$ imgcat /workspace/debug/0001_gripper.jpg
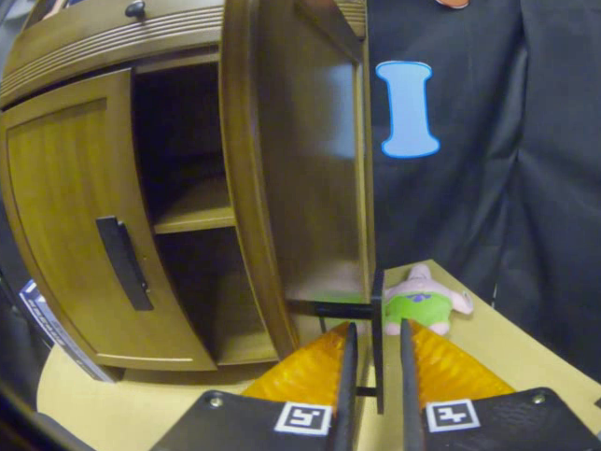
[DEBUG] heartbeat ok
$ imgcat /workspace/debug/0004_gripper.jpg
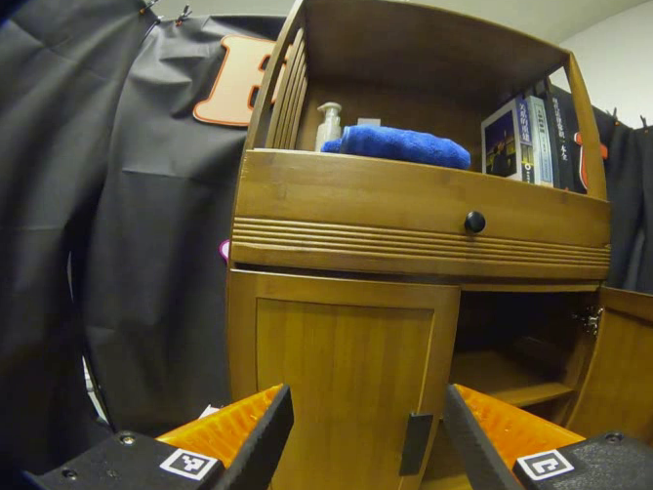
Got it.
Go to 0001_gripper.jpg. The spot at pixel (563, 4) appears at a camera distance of 41 centimeters.
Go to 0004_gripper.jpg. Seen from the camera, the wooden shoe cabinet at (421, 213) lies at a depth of 33 centimeters.
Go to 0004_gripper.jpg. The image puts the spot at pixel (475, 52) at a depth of 47 centimeters.
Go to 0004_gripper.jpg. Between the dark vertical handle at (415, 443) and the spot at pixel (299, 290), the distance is 30 centimeters.
